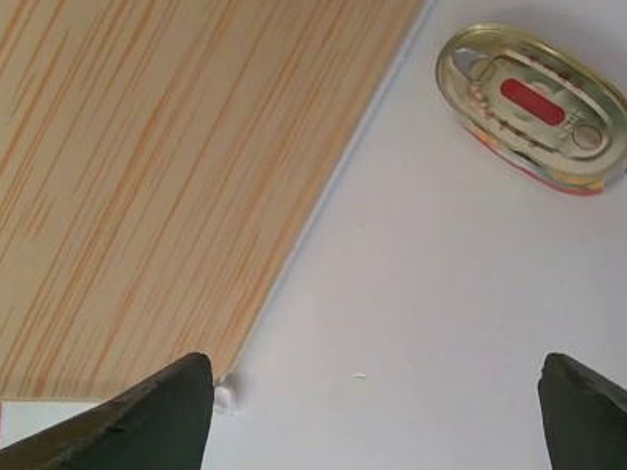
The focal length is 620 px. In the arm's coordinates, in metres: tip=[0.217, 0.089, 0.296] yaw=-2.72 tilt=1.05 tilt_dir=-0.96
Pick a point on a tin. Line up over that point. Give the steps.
Tin: at (534, 104)
Where the gripper would land: (505, 369)
Offset right in the image ≈ 0.026 m
Offset up in the image ≈ 0.173 m
Image right, in the arm's axes = (cos(yaw), sin(yaw)) = (cos(-2.72), sin(-2.72)) = (-0.912, -0.409)
Image up, in the arm's axes = (-sin(yaw), cos(yaw)) = (0.409, -0.912)
Move = offset right * image right + offset up * image up = 0.026 * (-0.912, -0.409) + 0.173 * (0.409, -0.912) = (0.047, -0.168) m
New position = tip + move = (0.217, 0.089) + (0.047, -0.168) = (0.264, -0.079) m
Distance to move = sqrt(0.047^2 + (-0.168)^2) = 0.174 m
Lined up to begin with (within 0.02 m)? 0.174 >= 0.02, so no
